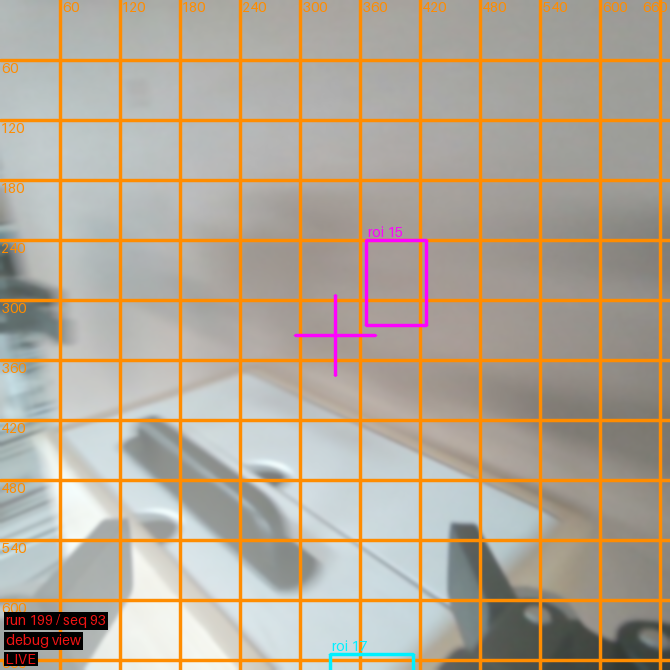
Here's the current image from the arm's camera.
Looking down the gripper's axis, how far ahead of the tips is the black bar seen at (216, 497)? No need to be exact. 126 mm
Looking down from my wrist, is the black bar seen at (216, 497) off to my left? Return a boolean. true
